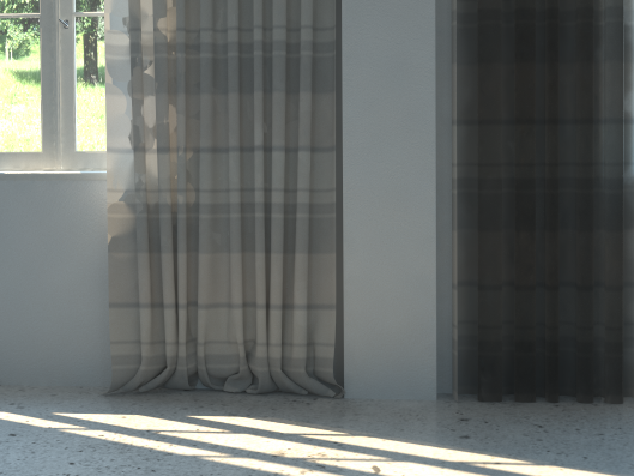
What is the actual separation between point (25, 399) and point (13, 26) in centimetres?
160

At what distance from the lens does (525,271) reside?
424cm

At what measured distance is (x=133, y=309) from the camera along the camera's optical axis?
444 centimetres

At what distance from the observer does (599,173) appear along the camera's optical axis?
4296 mm

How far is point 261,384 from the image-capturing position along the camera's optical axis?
4395 mm

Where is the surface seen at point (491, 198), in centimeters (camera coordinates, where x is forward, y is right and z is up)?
(422, 69, 16)

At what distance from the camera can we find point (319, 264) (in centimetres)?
437

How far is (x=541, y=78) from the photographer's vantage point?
425 cm

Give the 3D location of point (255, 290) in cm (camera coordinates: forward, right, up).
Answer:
(437, -25, -21)

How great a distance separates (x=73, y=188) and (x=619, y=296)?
229cm

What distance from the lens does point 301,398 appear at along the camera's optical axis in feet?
14.3

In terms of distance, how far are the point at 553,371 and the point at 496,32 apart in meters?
1.36

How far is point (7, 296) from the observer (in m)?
4.59

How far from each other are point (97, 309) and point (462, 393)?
5.17 ft

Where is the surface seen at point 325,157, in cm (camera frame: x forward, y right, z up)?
(434, 3, 33)

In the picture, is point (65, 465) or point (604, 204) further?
point (604, 204)

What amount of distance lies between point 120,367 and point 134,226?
585 mm

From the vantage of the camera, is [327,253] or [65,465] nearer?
[65,465]

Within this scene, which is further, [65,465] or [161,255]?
[161,255]

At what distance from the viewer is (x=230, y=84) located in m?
4.31

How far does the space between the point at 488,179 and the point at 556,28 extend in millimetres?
649
